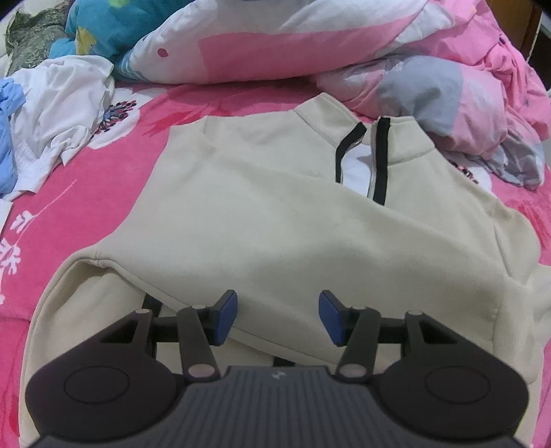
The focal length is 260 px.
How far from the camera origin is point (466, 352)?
0.199 ft

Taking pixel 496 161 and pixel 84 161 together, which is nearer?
pixel 84 161

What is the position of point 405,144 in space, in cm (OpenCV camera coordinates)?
(14.7, -12.1, 27.1)

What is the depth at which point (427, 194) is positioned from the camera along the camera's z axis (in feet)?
0.833

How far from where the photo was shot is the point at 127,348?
65mm

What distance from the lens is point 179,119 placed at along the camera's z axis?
1.056 feet

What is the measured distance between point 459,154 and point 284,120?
1.001 ft

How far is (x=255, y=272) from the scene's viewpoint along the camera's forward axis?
190mm

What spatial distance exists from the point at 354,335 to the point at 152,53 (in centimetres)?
43.9

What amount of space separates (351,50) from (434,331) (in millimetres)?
361

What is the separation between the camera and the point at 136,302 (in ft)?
0.572

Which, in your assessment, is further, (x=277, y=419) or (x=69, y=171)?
(x=69, y=171)

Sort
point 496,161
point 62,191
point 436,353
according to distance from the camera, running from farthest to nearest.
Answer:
1. point 496,161
2. point 62,191
3. point 436,353

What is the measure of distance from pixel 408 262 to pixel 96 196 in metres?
0.329

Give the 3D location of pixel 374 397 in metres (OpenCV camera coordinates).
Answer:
(0.022, 0.036, 0.052)

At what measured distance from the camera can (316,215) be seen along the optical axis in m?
0.232

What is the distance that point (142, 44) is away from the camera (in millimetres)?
278

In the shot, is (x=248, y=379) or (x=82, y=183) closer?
(x=248, y=379)

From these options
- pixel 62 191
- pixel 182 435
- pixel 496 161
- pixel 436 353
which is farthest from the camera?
pixel 496 161

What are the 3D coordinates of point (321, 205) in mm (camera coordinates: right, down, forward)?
(36, -37, 238)

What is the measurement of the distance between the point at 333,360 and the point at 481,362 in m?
0.115

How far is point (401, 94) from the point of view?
0.296 meters

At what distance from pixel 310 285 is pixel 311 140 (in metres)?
0.180
